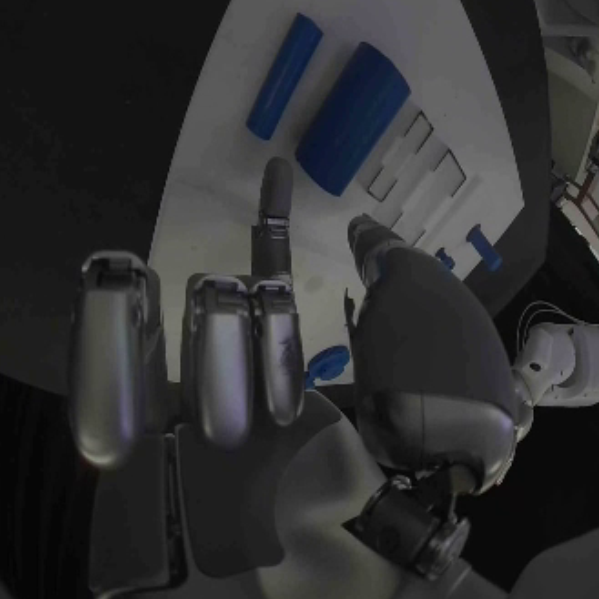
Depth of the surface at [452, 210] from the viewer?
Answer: About 0.202 m.
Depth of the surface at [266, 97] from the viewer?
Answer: About 0.095 m.
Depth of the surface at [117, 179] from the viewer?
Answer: About 0.113 m.
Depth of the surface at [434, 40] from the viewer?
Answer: About 0.100 m.
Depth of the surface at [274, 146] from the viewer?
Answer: About 0.127 m.
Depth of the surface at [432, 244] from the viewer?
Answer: About 0.224 m.
